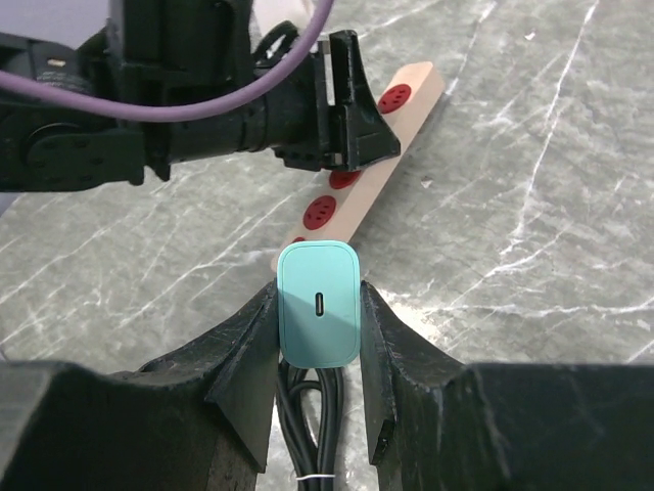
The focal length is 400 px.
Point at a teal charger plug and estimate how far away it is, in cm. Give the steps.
Position in the image: (319, 275)
Opposite edges: (318, 241), (318, 367)
Span in the image = 367 - 241 = 126 px
Physical span ≈ 4.2 cm
Depth = focal length · physical span / span in the image = 400 · 4.2 / 126 = 13.3 cm
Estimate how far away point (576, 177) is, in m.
0.34
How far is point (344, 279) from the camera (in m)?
0.13
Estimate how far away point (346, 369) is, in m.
0.34
